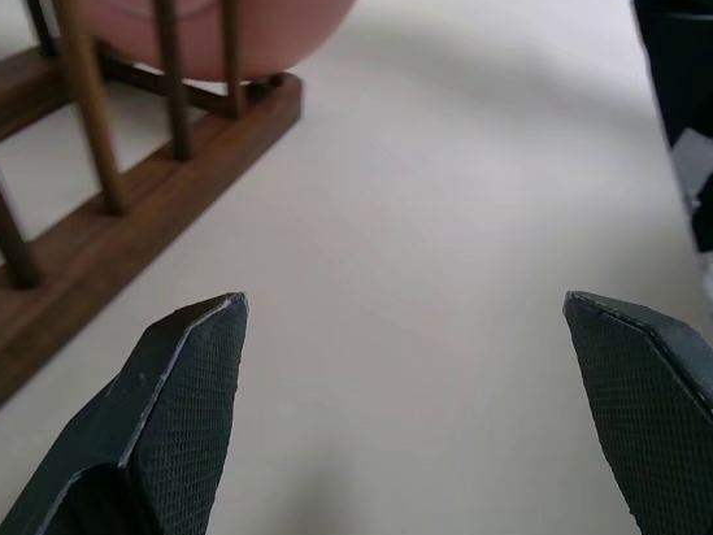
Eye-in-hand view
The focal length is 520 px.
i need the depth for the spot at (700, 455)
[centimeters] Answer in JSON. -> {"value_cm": 6}
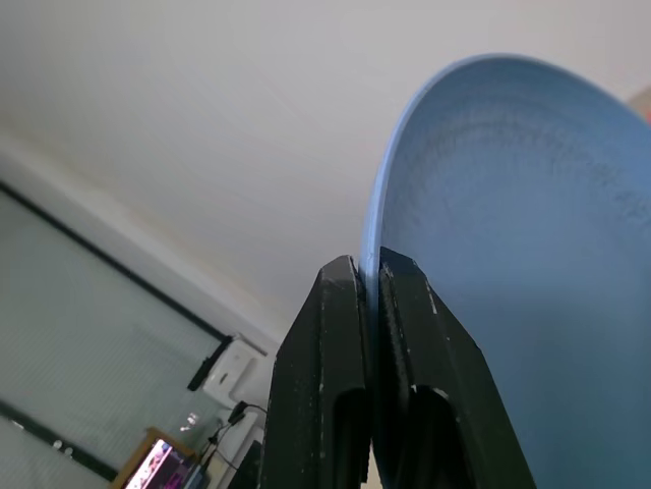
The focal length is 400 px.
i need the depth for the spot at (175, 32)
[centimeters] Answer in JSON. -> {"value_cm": 79}
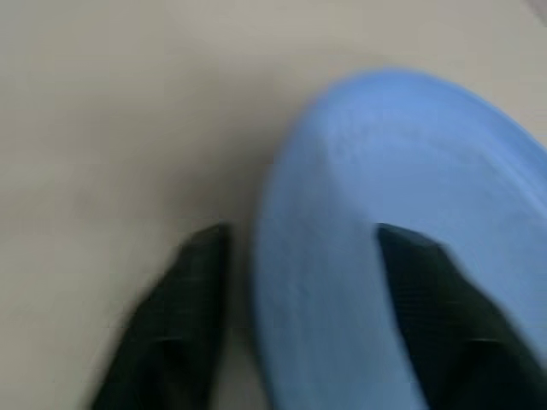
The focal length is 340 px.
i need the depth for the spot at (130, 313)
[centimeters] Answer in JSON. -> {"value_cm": 8}
